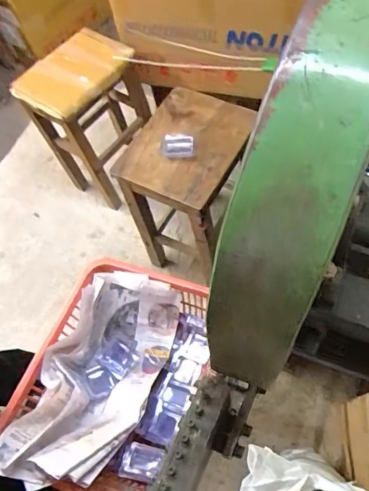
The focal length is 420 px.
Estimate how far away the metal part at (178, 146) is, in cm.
99.4
